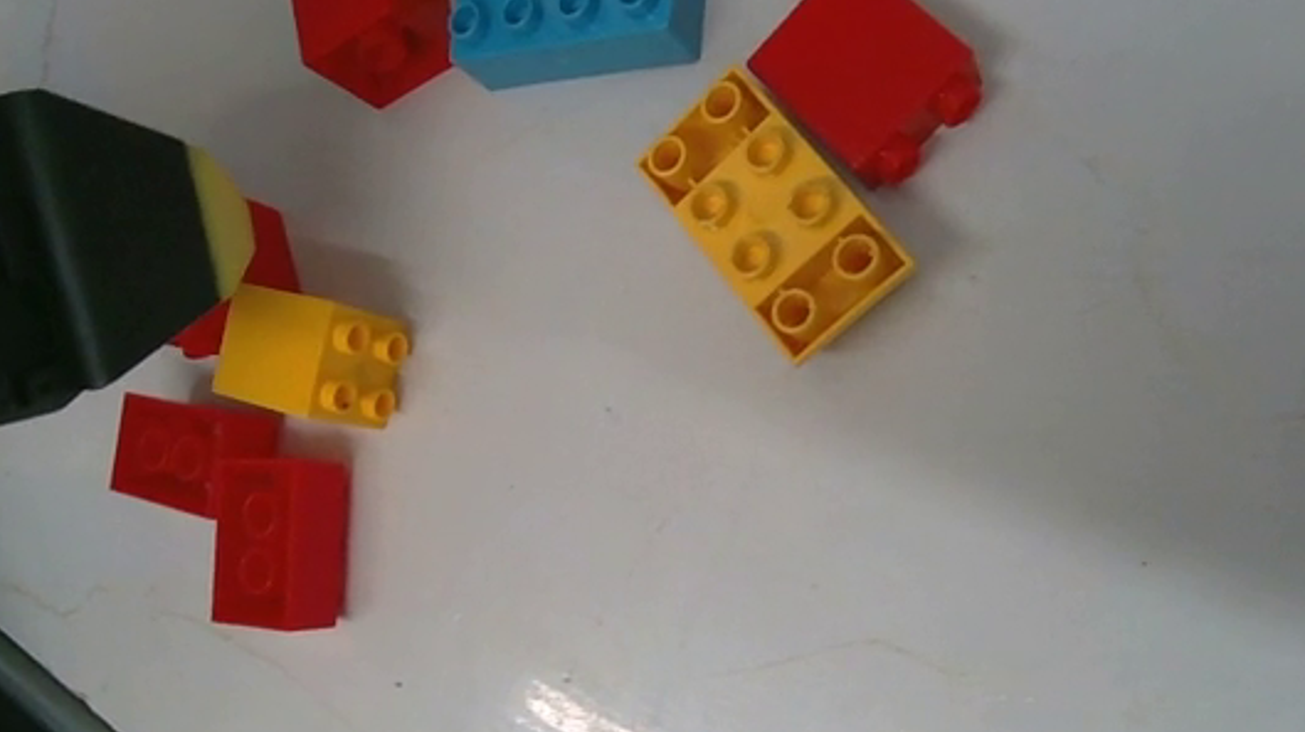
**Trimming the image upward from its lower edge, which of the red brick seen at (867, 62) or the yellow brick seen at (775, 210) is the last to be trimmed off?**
the red brick

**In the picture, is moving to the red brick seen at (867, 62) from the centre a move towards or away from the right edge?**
towards

